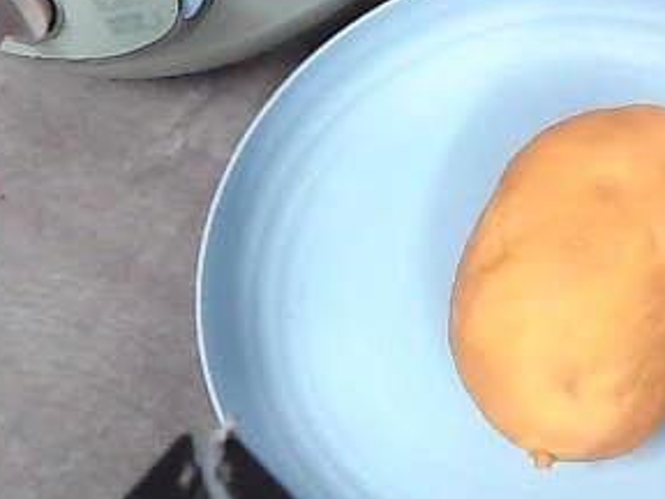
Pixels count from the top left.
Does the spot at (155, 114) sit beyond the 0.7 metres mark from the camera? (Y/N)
N

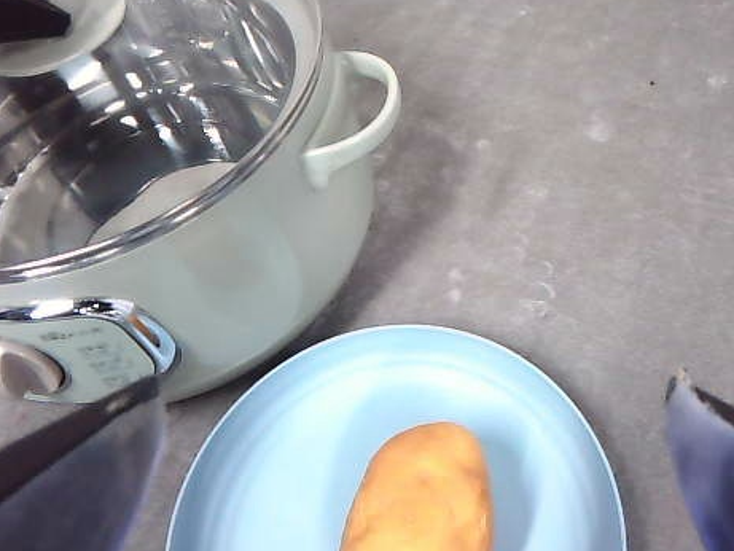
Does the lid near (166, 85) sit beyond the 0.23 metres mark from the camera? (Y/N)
Y

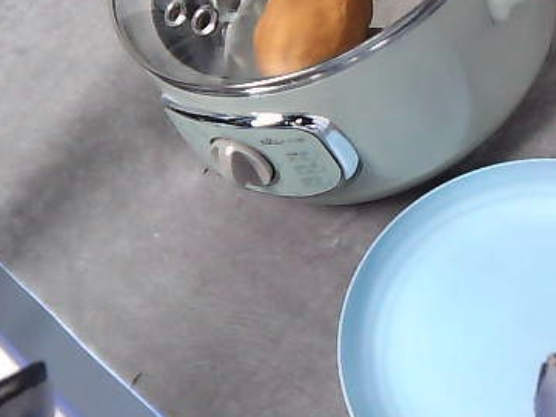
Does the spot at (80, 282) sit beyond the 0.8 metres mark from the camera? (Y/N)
N

